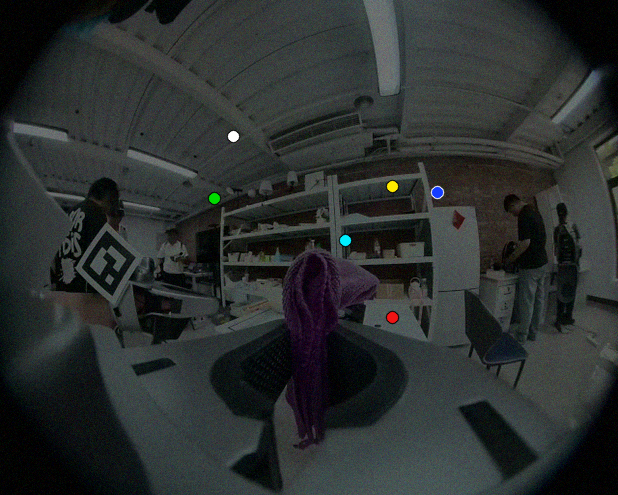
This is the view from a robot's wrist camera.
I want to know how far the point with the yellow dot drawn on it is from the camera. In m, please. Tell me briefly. 1.51 meters.
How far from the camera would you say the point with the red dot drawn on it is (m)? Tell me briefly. Around 0.60 meters.
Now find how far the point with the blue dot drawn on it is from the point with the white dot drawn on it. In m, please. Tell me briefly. It comes to 3.13 meters.
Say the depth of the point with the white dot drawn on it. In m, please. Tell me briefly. Somewhere near 1.76 meters.
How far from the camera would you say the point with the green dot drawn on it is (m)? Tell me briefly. 3.46 meters.
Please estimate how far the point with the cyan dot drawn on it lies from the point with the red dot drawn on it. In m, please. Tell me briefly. Looks like 1.44 meters.
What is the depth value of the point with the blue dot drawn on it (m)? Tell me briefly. Approximately 1.62 meters.
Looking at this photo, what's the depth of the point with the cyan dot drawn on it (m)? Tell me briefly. Its depth is about 1.97 meters.
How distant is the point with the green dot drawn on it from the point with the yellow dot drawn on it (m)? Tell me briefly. The distance is about 4.10 meters.
